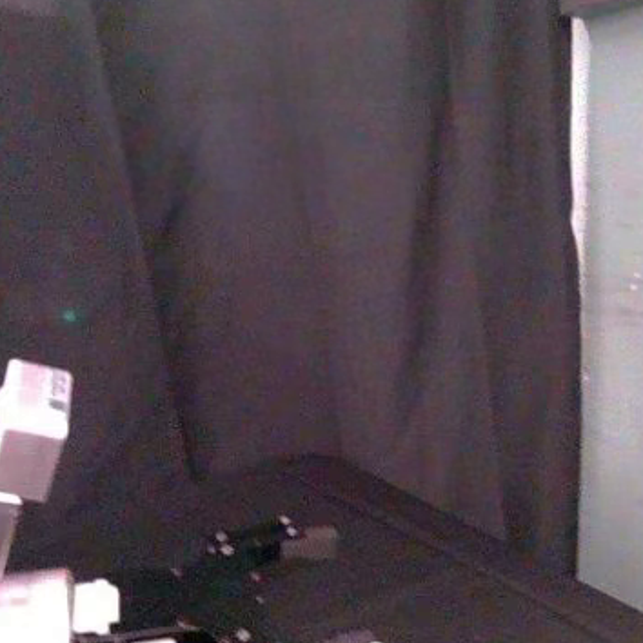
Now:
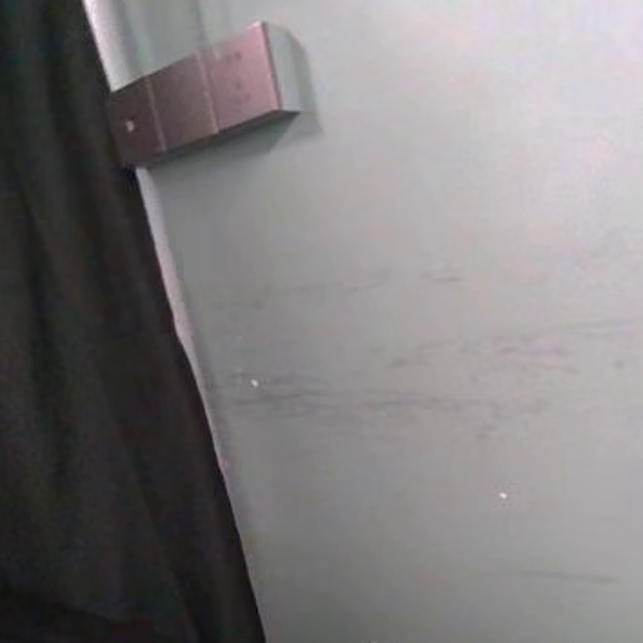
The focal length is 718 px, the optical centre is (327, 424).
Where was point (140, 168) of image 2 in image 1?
[578, 17]
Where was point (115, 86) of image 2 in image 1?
out of view
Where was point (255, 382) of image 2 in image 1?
out of view
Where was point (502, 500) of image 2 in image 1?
out of view
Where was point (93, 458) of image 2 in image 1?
[449, 344]
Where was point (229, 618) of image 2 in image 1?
[548, 543]
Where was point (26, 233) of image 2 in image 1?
[437, 86]
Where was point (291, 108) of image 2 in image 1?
out of view
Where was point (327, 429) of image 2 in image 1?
out of view
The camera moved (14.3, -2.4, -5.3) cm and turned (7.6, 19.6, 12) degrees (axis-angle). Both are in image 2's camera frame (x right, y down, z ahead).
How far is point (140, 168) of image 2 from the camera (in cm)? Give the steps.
In image 1: (578, 17)
Lens distortion: small
Without the rotation = (578, 17) rotated by (-7.6, -19.6, -12) degrees = (246, 133)
Shift in x = 246 − 140 = 106 px
Pixels from centre = 246 − 327 = -81 px
Depth = (focal length × move right − pixels from centre × move ahead) / shift = (718 × 14.3 − (-81) × (-5.3)) / 106 = (10267.4 − 429.3) / 106 = 9838.1 / 106 = 92.8 cm
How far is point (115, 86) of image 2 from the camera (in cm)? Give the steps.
In image 1: out of view, so can't triangulate
Depth by eye ≈ 87.8 cm
